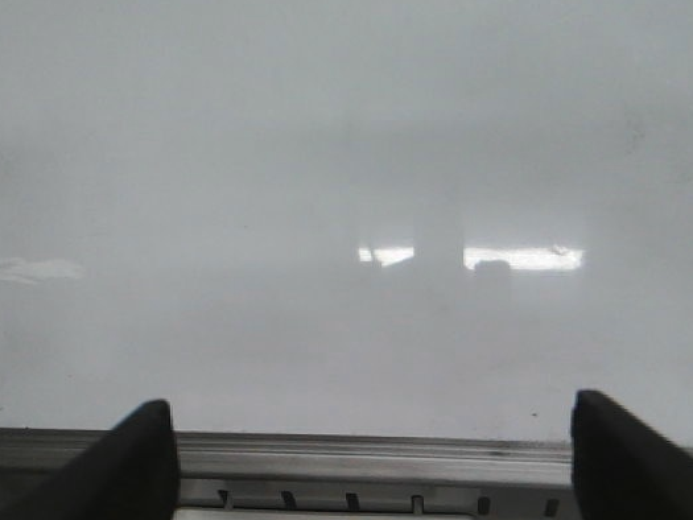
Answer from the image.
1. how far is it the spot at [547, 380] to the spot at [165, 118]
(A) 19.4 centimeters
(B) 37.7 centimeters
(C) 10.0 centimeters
(A)
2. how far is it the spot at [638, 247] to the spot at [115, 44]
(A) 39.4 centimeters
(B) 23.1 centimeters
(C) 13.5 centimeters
(B)
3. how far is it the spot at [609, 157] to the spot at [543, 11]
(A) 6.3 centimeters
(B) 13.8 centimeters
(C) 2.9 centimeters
(A)
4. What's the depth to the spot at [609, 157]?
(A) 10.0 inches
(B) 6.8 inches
(A)
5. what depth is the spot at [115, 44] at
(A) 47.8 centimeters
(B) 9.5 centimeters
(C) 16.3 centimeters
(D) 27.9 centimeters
(D)
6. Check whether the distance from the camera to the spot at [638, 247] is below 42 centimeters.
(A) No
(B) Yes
(B)
